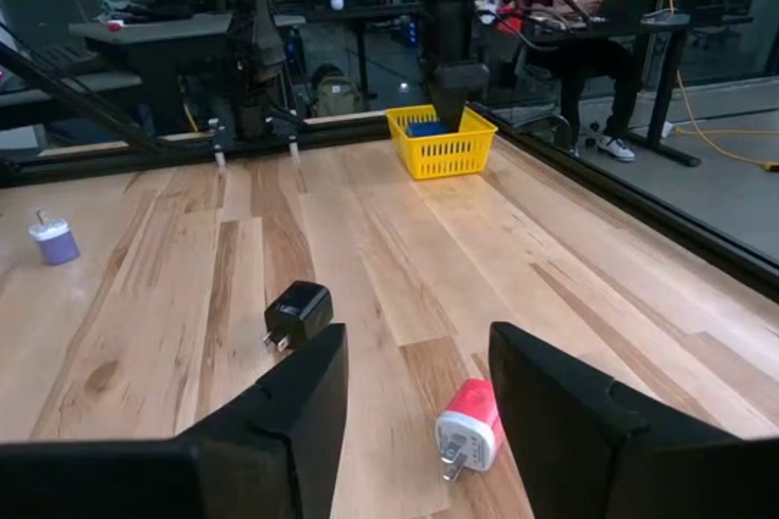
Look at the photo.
Q: From the hand camera, give the red-white plug seen at (x=468, y=426)'s vertical offset from the gripper centerline. (in cm) Round it. Digits only. Positive means down.
A: 10
Q: If you want to line up with the red-white plug seen at (x=468, y=426), is it a left or a right move?
A: right
Q: How much lateral travel brings the tool tip in line with the black plug seen at (x=297, y=315)? (in cm) Round it. Digits only. Positive means left.
A: 7
Q: In the direction the gripper is pointing, how far off is the red-white plug seen at (x=468, y=426)? (in cm) Round it. Digits only.
A: 8
